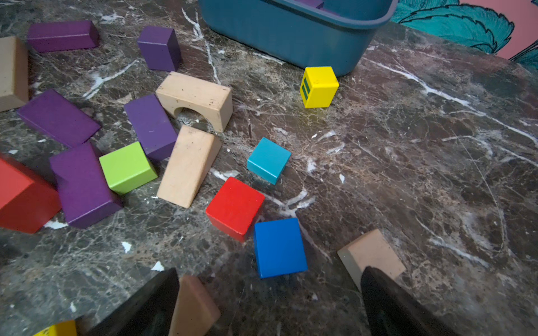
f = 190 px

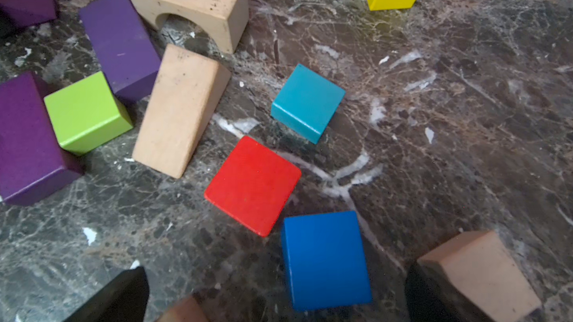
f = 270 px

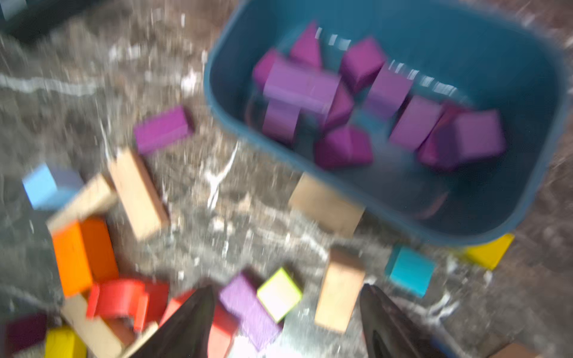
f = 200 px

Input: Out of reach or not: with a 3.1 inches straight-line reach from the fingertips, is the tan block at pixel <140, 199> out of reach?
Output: Yes.
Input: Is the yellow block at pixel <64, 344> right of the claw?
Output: No.
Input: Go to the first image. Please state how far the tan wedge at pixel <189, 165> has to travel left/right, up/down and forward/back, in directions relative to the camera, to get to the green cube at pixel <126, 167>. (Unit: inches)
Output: Left: 1.9 inches, down: 0.0 inches, back: 0.2 inches.
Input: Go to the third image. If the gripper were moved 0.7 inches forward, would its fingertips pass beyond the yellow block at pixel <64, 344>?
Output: No.
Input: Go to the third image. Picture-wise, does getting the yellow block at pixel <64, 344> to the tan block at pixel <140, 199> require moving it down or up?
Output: Up.
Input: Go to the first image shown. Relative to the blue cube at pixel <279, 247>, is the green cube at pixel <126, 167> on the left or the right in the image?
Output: Left.
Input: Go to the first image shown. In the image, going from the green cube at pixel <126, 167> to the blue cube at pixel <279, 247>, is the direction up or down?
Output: Down.
